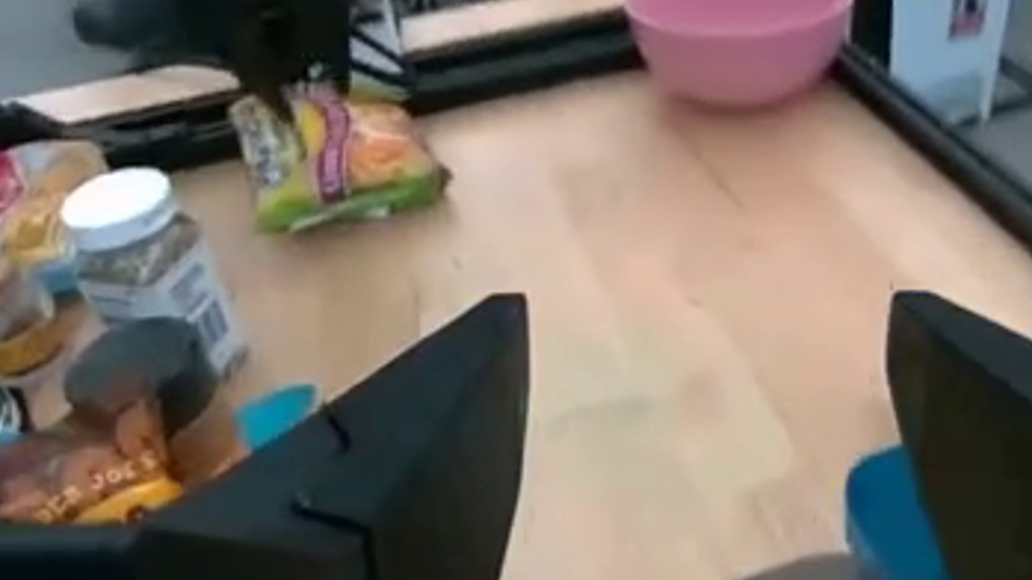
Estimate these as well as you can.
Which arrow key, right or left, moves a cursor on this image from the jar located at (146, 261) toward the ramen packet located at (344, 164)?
right
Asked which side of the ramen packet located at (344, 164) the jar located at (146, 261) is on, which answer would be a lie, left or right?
right
